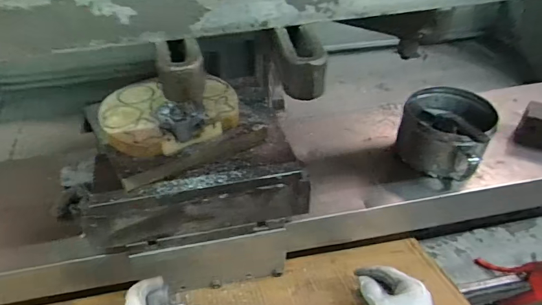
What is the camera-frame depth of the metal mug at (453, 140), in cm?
65.1
